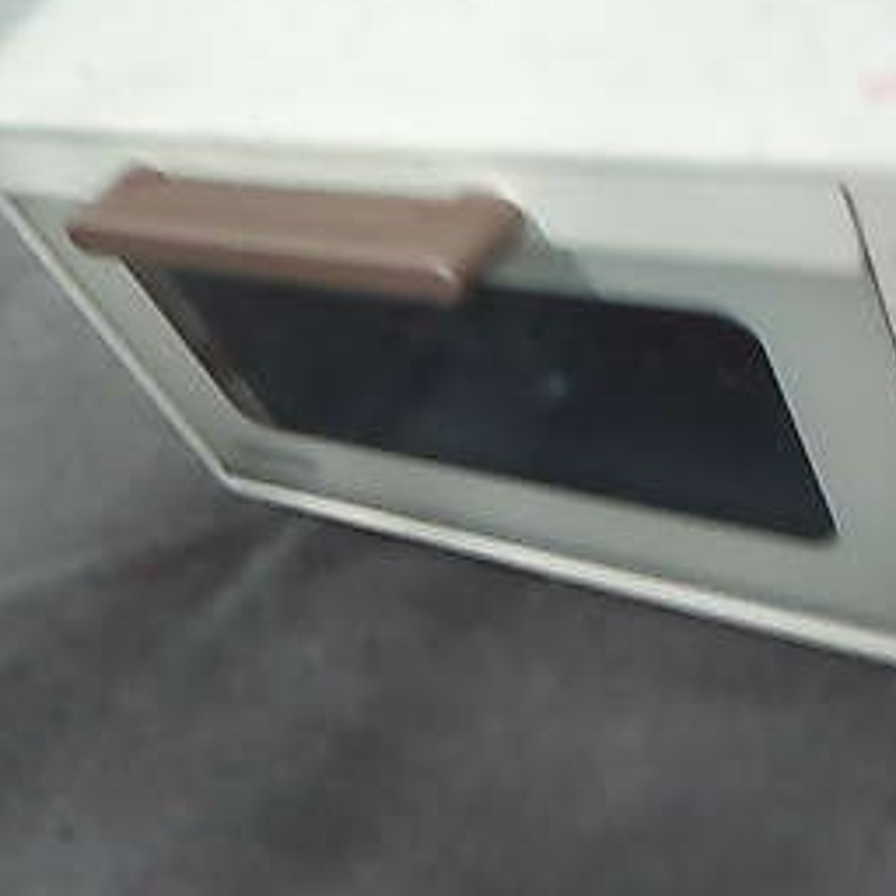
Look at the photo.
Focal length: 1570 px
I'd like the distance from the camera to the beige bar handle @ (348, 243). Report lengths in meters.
About 0.362 meters.
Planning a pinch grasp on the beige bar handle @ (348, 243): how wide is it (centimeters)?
About 2.3 centimeters.
